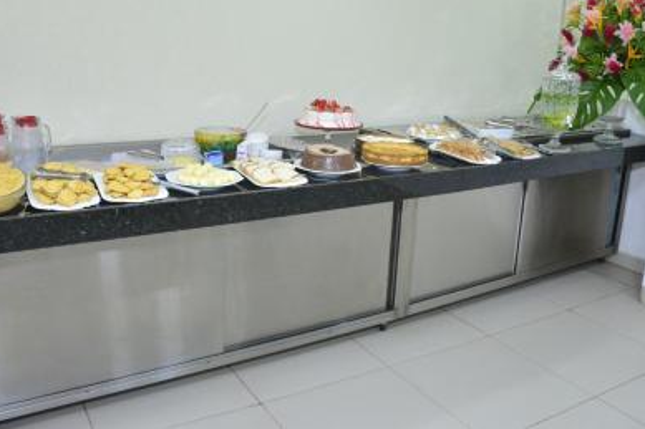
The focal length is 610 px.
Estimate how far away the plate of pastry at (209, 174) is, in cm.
191.8
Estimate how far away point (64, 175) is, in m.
1.774
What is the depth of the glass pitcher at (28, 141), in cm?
194.0
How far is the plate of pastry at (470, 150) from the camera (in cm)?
247.5
